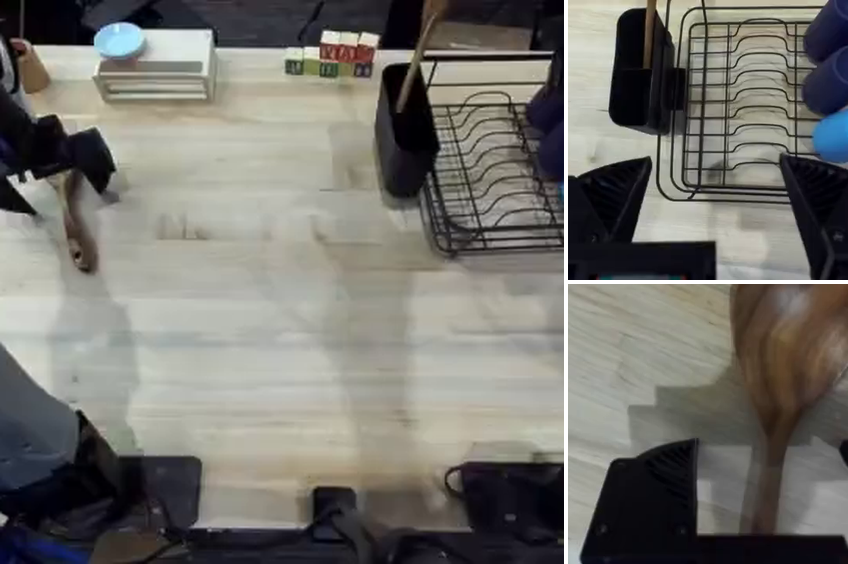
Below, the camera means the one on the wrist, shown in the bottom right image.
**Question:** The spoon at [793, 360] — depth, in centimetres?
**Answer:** Somewhere near 16.5 cm.

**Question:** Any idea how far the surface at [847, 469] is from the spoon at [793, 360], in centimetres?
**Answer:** Somewhere around 9.9 cm.

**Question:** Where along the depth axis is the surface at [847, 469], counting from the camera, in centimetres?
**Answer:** That's 21.9 cm.

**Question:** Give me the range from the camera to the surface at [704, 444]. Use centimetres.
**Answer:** Close to 20.7 cm.

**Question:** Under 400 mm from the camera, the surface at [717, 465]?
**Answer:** Yes.

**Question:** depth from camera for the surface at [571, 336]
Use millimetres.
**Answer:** I'd say 173 mm.

